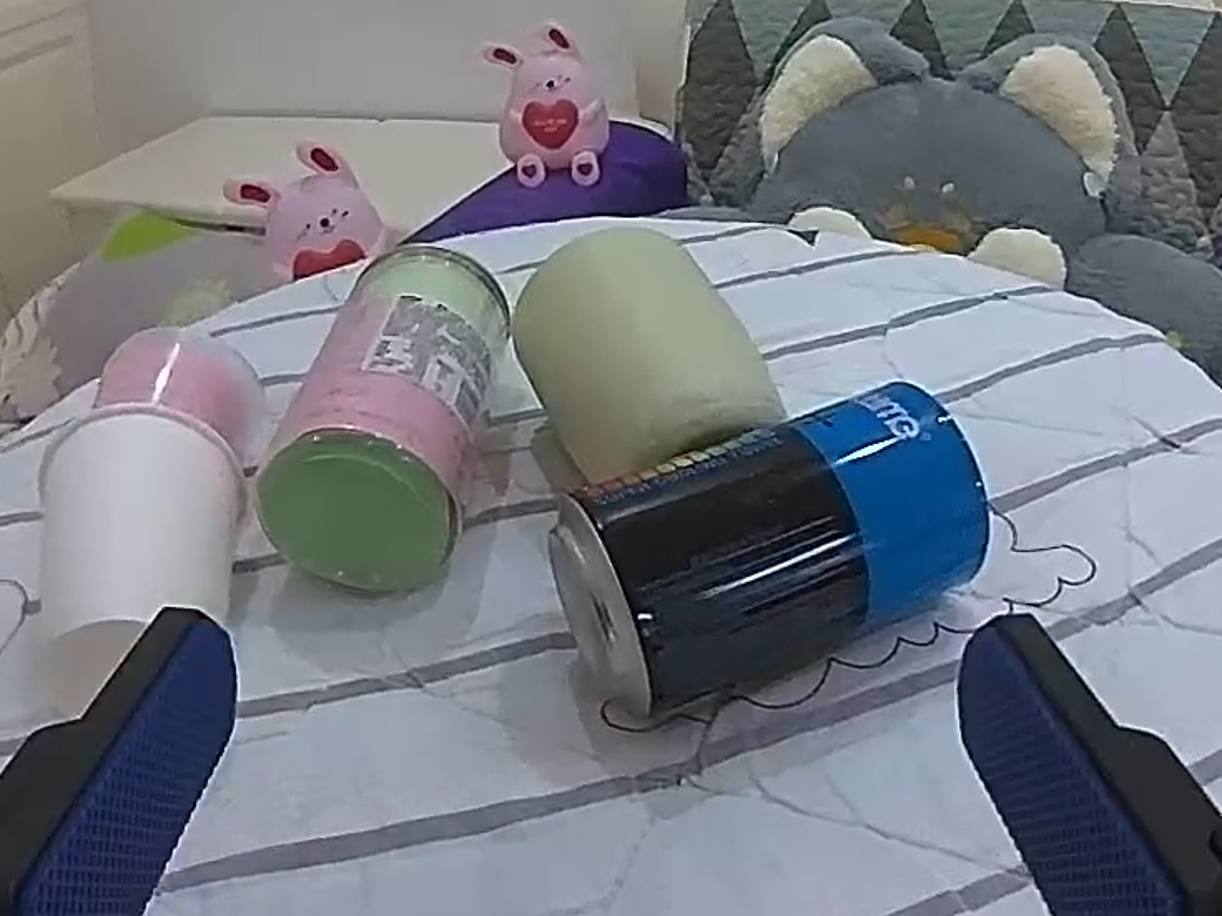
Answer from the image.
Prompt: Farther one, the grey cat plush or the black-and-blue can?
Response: grey cat plush

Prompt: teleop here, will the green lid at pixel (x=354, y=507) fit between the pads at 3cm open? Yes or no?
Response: No

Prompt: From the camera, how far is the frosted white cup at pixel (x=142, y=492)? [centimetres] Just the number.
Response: 27.8

